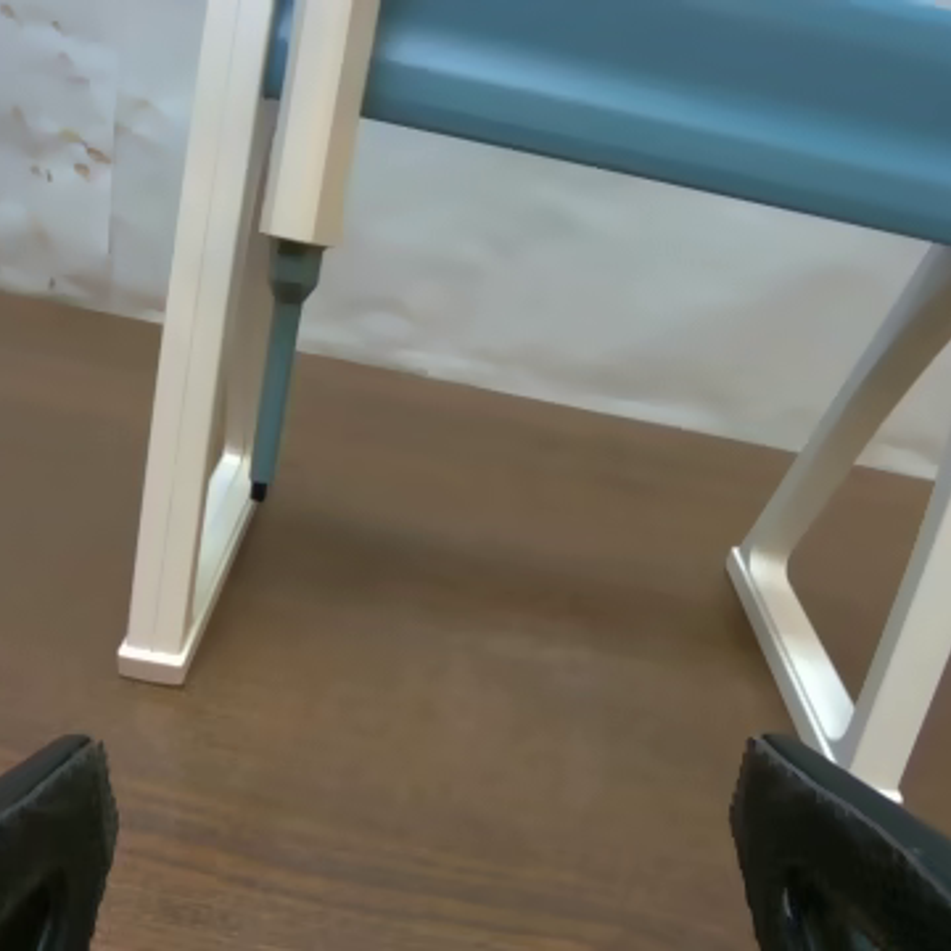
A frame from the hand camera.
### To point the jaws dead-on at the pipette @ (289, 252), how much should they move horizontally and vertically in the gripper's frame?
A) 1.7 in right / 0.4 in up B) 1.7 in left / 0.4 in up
B

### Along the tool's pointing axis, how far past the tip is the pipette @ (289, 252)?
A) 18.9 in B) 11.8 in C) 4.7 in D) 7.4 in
D

